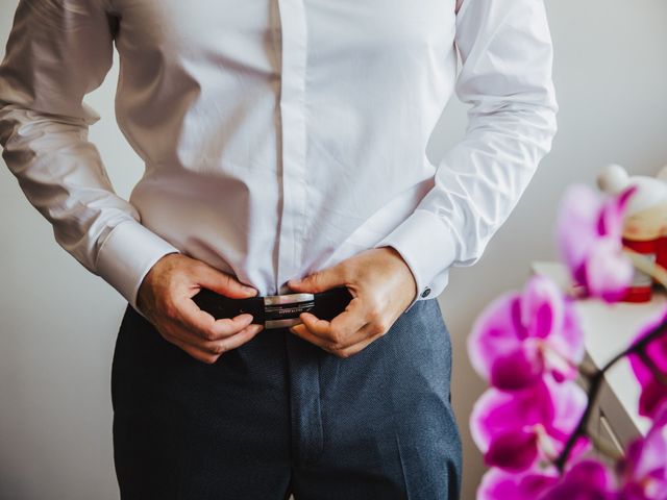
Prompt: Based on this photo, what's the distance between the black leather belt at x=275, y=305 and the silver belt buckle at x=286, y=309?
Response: 1.2 centimetres

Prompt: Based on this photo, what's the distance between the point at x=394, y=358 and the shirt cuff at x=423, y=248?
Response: 13.7 centimetres

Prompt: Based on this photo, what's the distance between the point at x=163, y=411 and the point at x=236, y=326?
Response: 18.0 centimetres

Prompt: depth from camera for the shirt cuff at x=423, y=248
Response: 119.4 centimetres

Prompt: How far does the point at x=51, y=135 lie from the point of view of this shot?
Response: 134.9 centimetres

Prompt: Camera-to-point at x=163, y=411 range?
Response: 128.3 centimetres

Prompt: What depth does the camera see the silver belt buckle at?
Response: 118.9 centimetres

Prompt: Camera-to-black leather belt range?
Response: 118.7 centimetres

